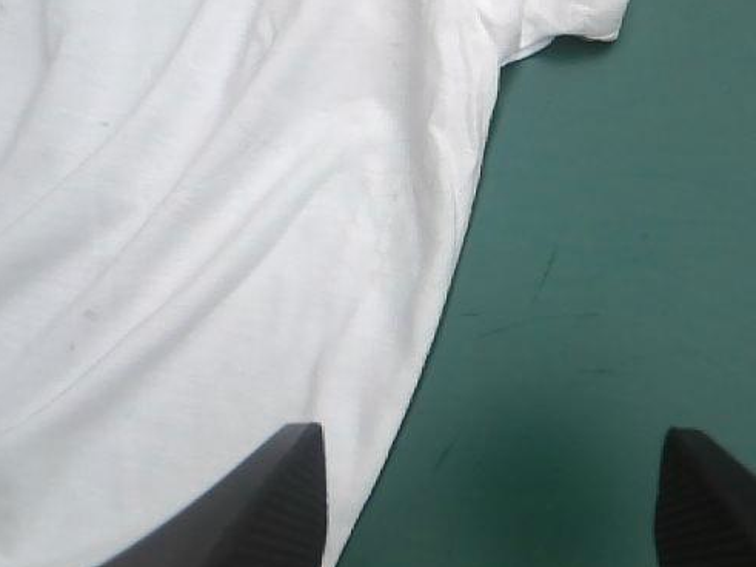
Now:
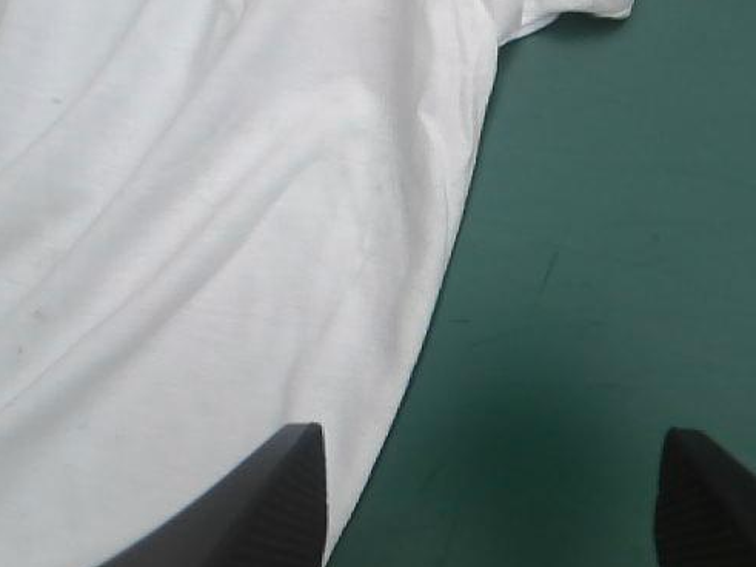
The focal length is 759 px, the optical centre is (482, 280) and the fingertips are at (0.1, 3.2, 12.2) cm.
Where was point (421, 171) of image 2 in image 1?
[432, 179]
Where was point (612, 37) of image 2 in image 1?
[604, 56]
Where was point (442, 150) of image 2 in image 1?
[451, 159]
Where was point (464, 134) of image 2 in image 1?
[470, 145]
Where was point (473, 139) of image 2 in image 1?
[478, 150]
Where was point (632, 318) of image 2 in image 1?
[627, 311]
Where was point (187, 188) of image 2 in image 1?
[222, 199]
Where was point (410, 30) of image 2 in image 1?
[421, 53]
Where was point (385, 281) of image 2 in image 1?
[400, 278]
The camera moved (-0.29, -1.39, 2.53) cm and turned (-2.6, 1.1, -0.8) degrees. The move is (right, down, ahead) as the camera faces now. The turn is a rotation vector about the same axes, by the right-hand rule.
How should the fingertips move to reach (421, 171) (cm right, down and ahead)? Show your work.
Same point in image 1: (432, 179)
Lens distortion: small
Corrected for the turn = (432, 179) rotated by (2.6, -1.1, 0.8) degrees = (419, 143)
Parallax in y = 143 - 171 = -28 px
Pixels from centre = 143 - 280 = -137 px
Depth = (focal length · move down - pixels from centre · move ahead) / parallax = (759 · (-1.39) - (-137) · 2.53) / (-28) = (-1055.01 - (-346.61)) / (-28) = -708.4 / (-28) = 25.3 cm
Right of the camera = (x - centre x) · depth / focal length = (421 - 482) · 25.3 / 759 = -2.0 cm
Down from the camera = (y - centre y) · depth / focal length = (171 - 280) · 25.3 / 759 = -3.6 cm
From the fingertips = (right, down, depth) - fingertips = (-2.0, -3.6, 25.3) - (0.1, 3.2, 12.2) = (-2.1, -6.8, 13.1) cm
Between the fingers? no
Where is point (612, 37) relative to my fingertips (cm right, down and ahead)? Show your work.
Same point in image 1: (604, 56)
Lens distortion: small
Corrected for the turn = (604, 56) rotated by (2.6, -1.1, 0.8) degrees = (594, 20)
Parallax in x = 594 - 612 = -18 px
Pixels from centre = 594 - 482 = 112 px
Depth = (focal length · move right - pixels from centre · move ahead) / parallax = (759 · (-0.29) - 112 · 2.53) / (-18) = (-220.11 - 283.36) / (-18) = -503.47 / (-18) = 28.0 cm
Right of the camera = (x - centre x) · depth / focal length = (612 - 482) · 28.0 / 759 = 4.8 cm
Down from the camera = (y - centre y) · depth / focal length = (37 - 280) · 28.0 / 759 = -9.0 cm
From the fingertips = (right, down, depth) - fingertips = (4.8, -9.0, 28.0) - (0.1, 3.2, 12.2) = (4.7, -12.2, 15.8) cm
Between the fingers? no
